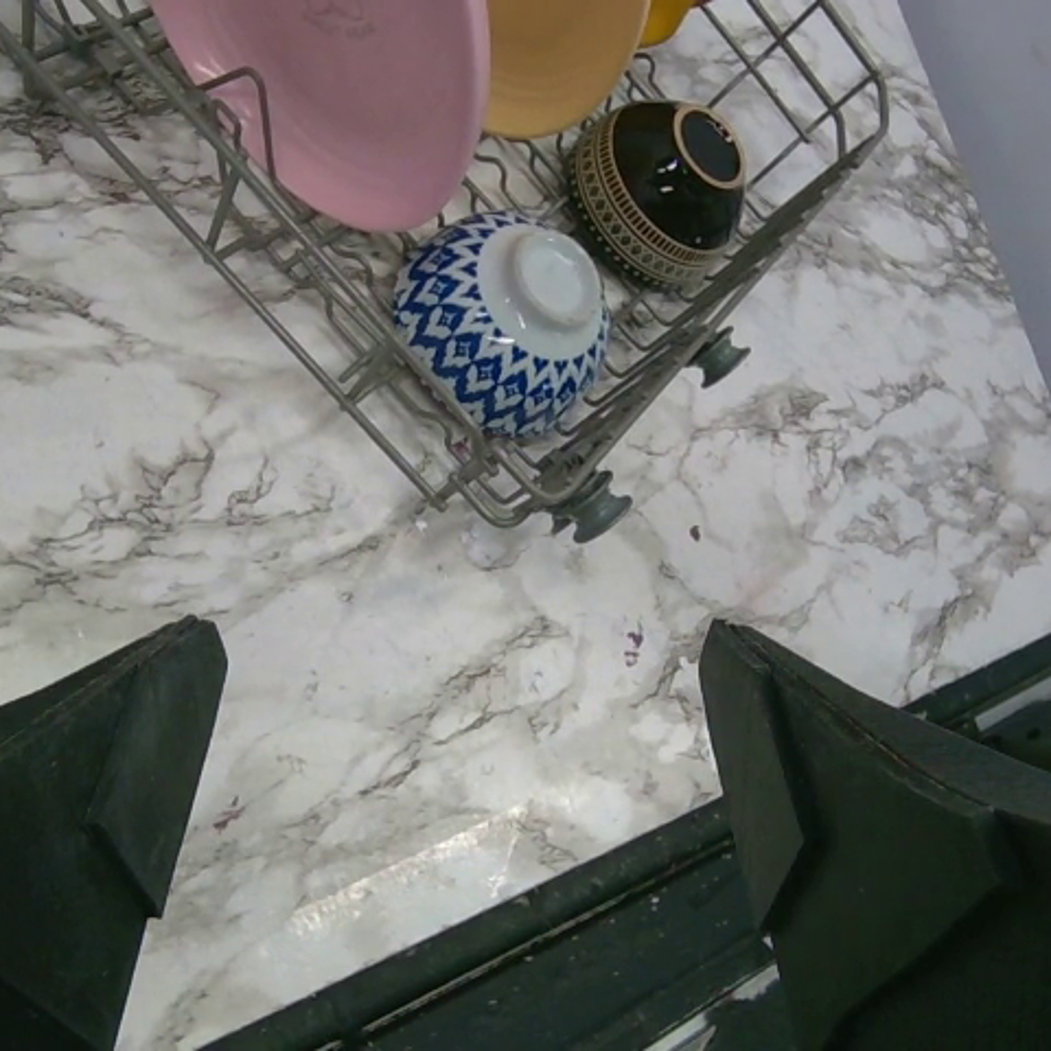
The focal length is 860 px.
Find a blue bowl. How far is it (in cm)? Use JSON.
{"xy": [498, 301], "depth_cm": 38.8}
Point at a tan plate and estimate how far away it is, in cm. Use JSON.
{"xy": [561, 53], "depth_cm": 40.5}
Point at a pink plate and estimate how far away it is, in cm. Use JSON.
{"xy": [375, 82], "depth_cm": 33.9}
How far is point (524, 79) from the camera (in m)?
0.43
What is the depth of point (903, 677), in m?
0.55
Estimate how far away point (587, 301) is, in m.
0.41
